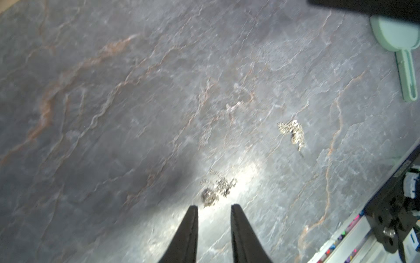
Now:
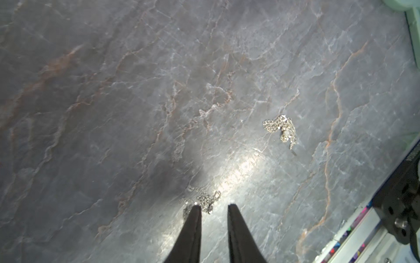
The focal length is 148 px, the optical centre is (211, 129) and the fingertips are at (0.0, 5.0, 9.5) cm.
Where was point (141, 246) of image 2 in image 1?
[162, 219]
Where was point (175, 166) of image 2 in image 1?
[201, 150]
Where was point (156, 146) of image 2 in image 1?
[187, 130]
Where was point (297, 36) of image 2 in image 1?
[310, 57]
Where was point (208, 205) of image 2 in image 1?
[225, 189]
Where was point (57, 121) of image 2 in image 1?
[107, 94]
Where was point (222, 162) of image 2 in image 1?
[240, 153]
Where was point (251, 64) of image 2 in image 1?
[272, 74]
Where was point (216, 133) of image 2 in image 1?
[238, 127]
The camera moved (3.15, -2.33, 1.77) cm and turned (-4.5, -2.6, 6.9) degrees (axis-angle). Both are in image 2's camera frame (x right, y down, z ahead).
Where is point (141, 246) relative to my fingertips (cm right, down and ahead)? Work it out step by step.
Same point in image 1: (162, 219)
Lens distortion: small
Corrected for the turn = (162, 219) rotated by (4.5, 2.6, -6.9) degrees = (181, 207)
Shift in x = 181 - 141 = 40 px
Pixels from centre = 181 - 211 = -30 px
Depth = (focal length × move right - pixels from centre × move ahead) / shift = (148 × 3.15 - (-30) × 1.77) / 40 = (466.2 - (-53.1)) / 40 = 519.3 / 40 = 13.0 cm
Right of the camera ≈ -6.2 cm
Down from the camera ≈ 9.6 cm
Offset = (right, down, depth) - fingertips = (-6.2, 9.6, 13.0) - (0.0, 5.0, 9.5) = (-6.2, 4.6, 3.5) cm
Between the fingers? no
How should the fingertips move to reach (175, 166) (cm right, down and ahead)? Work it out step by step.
Same point in image 1: (201, 150)
Lens distortion: small
Corrected for the turn = (201, 150) rotated by (4.5, 2.6, -6.9) degrees = (210, 139)
Shift in x = 210 - 175 = 35 px
Pixels from centre = 210 - 211 = -1 px
Depth = (focal length × move right - pixels from centre × move ahead) / shift = (148 × 3.15 - (-1) × 1.77) / 35 = (466.2 - (-1.77)) / 35 = 467.97 / 35 = 13.4 cm
Right of the camera ≈ -3.3 cm
Down from the camera ≈ 3.1 cm
Offset = (right, down, depth) - fingertips = (-3.3, 3.1, 13.4) - (0.0, 5.0, 9.5) = (-3.3, -1.9, 3.9) cm
Between the fingers? no
